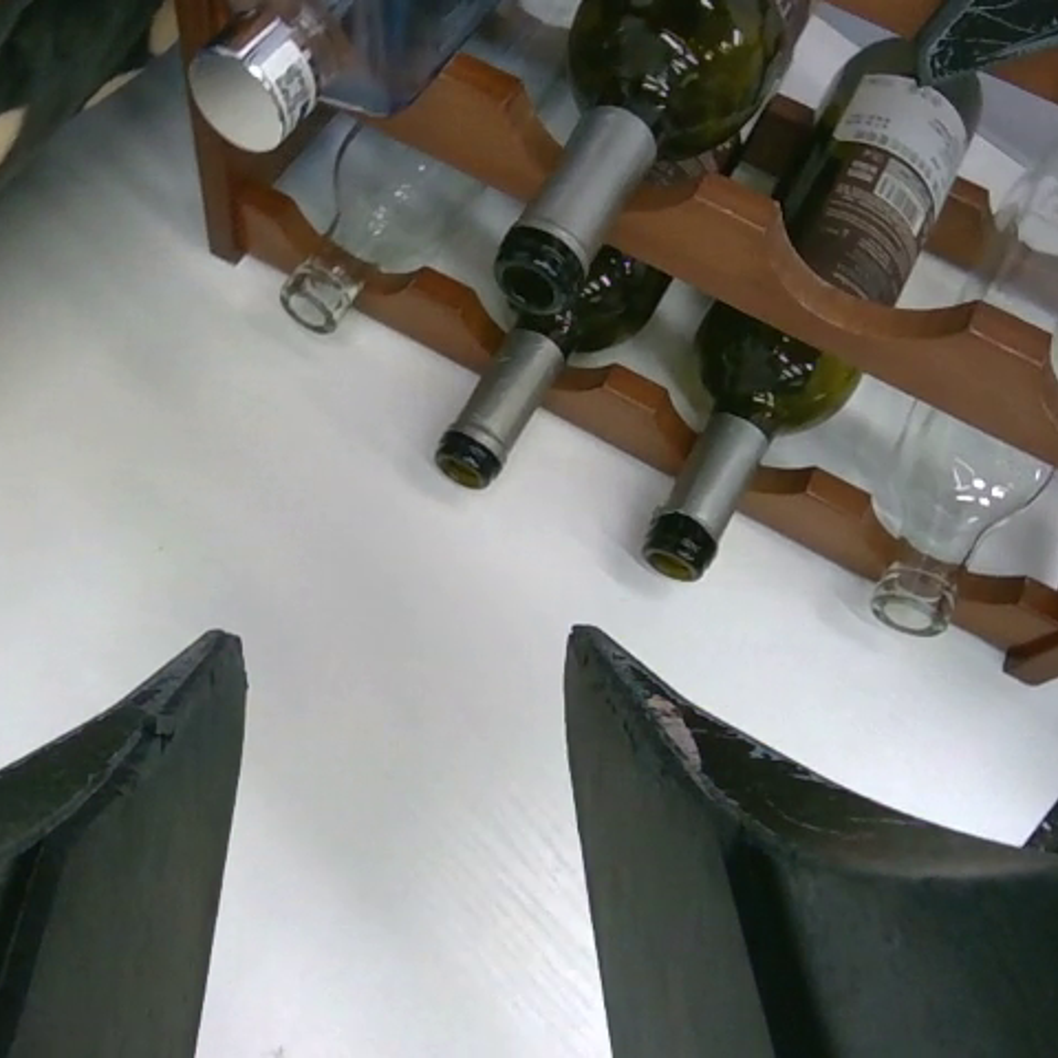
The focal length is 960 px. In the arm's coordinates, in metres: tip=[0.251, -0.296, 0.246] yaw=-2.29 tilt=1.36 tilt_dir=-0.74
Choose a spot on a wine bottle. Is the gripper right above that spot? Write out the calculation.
Wine bottle: at (677, 60)
Going straight down, the gripper lands at: (356, 870)
Error right in the picture: about 0.097 m
Error up in the picture: about 0.234 m
Picture right, in the arm's axes = (cos(yaw), sin(yaw)) = (cos(-2.29), sin(-2.29)) = (-0.659, -0.752)
Picture up, in the arm's axes = (-sin(yaw), cos(yaw)) = (0.752, -0.659)
Move = error right * picture right + error up * picture up = 0.097 * (-0.659, -0.752) + 0.234 * (0.752, -0.659) = (0.112, -0.227) m
Goal = tip + move = (0.251, -0.296) + (0.112, -0.227) = (0.363, -0.523) m
Distance to move = sqrt(0.112^2 + (-0.227)^2) = 0.253 m
Lined up (within 0.02 m)? 0.253 >= 0.02, so no
